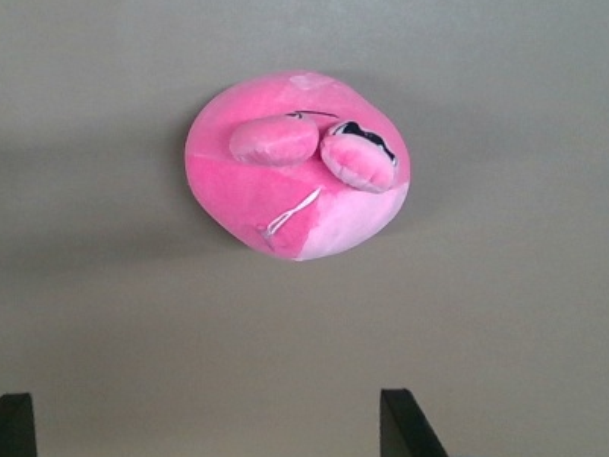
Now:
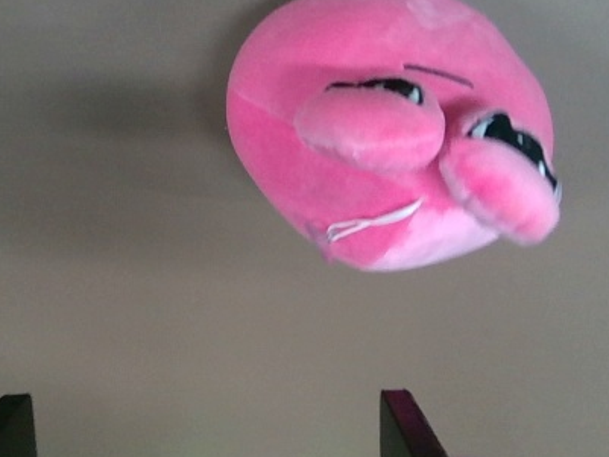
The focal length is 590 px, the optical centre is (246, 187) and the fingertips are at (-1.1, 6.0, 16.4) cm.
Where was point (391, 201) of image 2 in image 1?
[301, 194]
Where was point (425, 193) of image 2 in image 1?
[322, 183]
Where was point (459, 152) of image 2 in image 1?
[329, 143]
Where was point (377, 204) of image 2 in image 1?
[293, 198]
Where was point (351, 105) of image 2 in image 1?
[259, 124]
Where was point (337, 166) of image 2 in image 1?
[262, 175]
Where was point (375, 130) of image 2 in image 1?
[275, 133]
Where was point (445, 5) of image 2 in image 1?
[315, 77]
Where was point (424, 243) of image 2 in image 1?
[331, 221]
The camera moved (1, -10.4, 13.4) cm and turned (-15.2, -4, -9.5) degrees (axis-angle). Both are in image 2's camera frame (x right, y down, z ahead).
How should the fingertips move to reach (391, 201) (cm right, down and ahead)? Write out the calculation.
Same point in image 1: (301, 194)
Lens distortion: small
With the camera's turn undone = (301, 194) rotated by (15.2, 4, 9.5) degrees = (357, 47)
Shift in y = 47 - 201 = -154 px
Pixels from centre = 47 - 187 = -140 px
Depth = (focal length · move down - pixels from centre · move ahead) / shift = (590 · (-10.4) - (-140) · 13.4) / (-154) = (-6136 - (-1876)) / (-154) = -4260 / (-154) = 27.7 cm
Right of the camera = (x - centre x) · depth / focal length = (391 - 246) · 27.7 / 590 = 6.8 cm
Down from the camera = (y - centre y) · depth / focal length = (201 - 187) · 27.7 / 590 = 0.7 cm
Offset = (right, down, depth) - fingertips = (6.8, 0.7, 27.7) - (-1.1, 6.0, 16.4) = (7.9, -5.3, 11.3) cm
Between the fingers? no
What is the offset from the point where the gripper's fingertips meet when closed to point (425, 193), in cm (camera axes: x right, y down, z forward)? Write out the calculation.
Same point in image 1: (322, 183)
Lens distortion: small
With the camera's turn undone = (322, 183) rotated by (15.2, 4, 9.5) degrees = (381, 39)
Shift in y = 39 - 193 = -154 px
Pixels from centre = 39 - 187 = -148 px
Depth = (focal length · move down - pixels from centre · move ahead) / shift = (590 · (-10.4) - (-148) · 13.4) / (-154) = (-6136 - (-1983.2)) / (-154) = -4152.8 / (-154) = 27.0 cm
Right of the camera = (x - centre x) · depth / focal length = (425 - 246) · 27.0 / 590 = 8.2 cm
Down from the camera = (y - centre y) · depth / focal length = (193 - 187) · 27.0 / 590 = 0.3 cm
Offset = (right, down, depth) - fingertips = (8.2, 0.3, 27.0) - (-1.1, 6.0, 16.4) = (9.3, -5.7, 10.6) cm
Between the fingers? no
